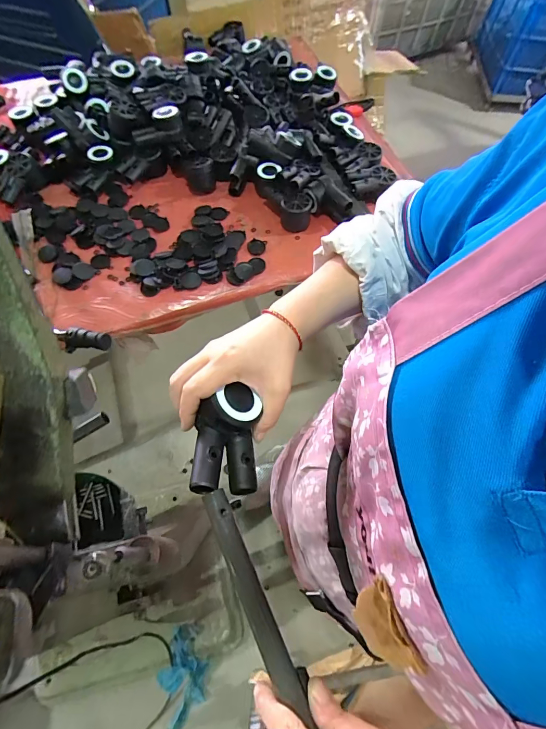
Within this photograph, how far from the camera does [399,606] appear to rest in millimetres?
208

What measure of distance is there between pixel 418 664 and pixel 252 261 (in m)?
0.599

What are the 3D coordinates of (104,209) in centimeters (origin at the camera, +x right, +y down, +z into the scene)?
(-33.3, -30.6, 72.8)

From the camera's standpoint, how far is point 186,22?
100.3 centimetres

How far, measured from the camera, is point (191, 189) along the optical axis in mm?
782

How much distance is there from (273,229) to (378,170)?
25.2 cm

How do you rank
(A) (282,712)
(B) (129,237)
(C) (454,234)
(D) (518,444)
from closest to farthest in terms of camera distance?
1. (D) (518,444)
2. (A) (282,712)
3. (C) (454,234)
4. (B) (129,237)

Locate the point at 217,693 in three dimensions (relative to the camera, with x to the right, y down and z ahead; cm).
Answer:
(-15.8, 93.9, 107.2)

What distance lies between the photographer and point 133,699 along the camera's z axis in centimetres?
108.5

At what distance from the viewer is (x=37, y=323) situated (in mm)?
167

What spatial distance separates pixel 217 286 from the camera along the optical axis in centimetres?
65.4

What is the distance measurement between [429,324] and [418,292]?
0.021m

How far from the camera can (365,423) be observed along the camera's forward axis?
230 millimetres

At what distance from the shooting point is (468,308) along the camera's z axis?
19.6 cm

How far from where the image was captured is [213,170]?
755mm

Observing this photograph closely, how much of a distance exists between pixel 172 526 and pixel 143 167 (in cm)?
96.7

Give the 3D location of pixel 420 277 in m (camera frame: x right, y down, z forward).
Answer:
(0.150, -0.088, 0.375)

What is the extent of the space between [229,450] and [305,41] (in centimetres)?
130.4

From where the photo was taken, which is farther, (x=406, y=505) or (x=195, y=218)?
(x=195, y=218)

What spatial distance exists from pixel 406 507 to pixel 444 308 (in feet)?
0.356

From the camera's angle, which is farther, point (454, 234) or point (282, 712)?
point (454, 234)

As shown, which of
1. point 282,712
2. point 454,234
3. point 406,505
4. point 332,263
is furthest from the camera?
point 332,263

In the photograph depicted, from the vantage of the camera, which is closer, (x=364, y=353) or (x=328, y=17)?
(x=364, y=353)
